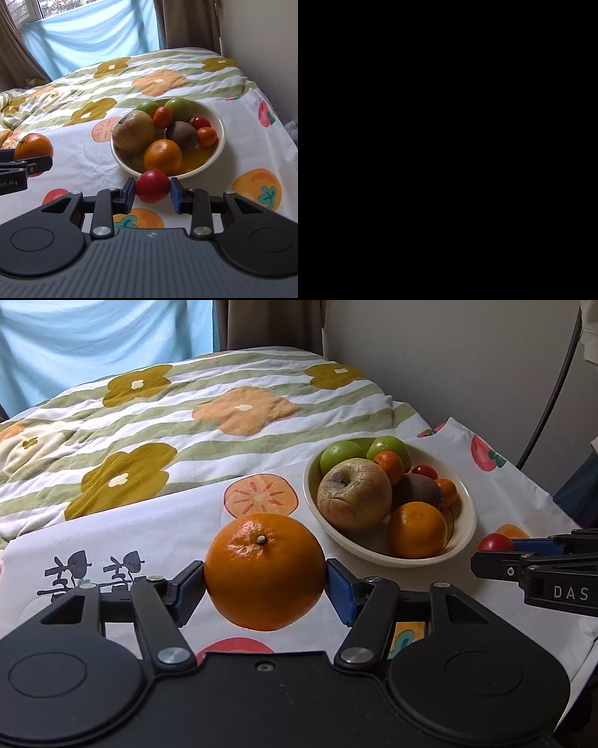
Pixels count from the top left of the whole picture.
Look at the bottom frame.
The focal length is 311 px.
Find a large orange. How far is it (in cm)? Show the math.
Pixel: (265, 571)
Opposite edges: (204, 574), (325, 570)
Size in pixels = √((325 − 204)² + (574 − 570)²) = 121 px
Physical size ≈ 5.3 cm
Distance = focal length × physical size ÷ size in pixels = 311 × 5.3 ÷ 121 = 13.6 cm
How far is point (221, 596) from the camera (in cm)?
12.9
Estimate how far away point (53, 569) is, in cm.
27.6
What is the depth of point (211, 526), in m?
0.324
